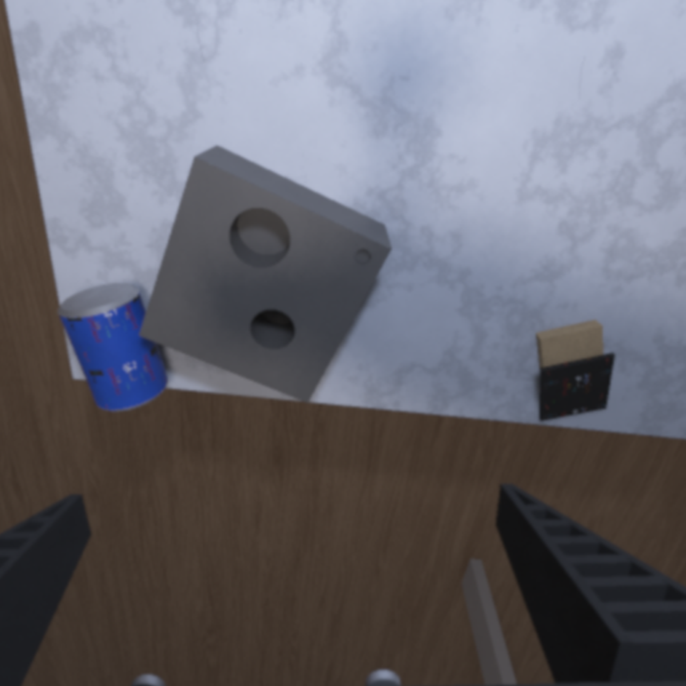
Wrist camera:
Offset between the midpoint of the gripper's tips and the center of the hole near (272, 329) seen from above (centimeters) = 10.4
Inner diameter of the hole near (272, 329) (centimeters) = 3.9
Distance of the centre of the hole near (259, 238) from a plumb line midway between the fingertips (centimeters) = 5.5
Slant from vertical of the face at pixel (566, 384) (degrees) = 75
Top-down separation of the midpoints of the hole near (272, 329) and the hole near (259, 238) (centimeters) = 8.1
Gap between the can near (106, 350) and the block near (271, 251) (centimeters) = 0.9
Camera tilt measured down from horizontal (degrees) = 62
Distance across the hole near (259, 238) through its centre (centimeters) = 4.9
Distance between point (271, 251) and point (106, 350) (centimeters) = 17.7
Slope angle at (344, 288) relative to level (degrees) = 0
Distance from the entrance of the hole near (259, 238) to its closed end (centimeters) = 3.5
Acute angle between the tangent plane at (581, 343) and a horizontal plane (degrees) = 0
